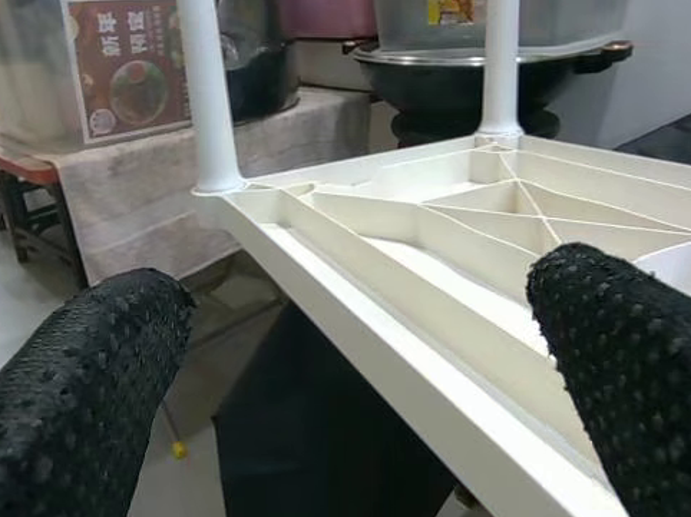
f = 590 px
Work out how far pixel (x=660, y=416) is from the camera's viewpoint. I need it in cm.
About 7.1 cm
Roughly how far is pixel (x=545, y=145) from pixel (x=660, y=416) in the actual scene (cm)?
About 60.2 cm
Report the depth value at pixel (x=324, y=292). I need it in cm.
About 35.8 cm
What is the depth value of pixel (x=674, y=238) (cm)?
About 35.4 cm
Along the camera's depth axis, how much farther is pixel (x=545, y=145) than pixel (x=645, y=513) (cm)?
About 55.6 cm
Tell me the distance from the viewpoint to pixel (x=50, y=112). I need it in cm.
About 77.4 cm
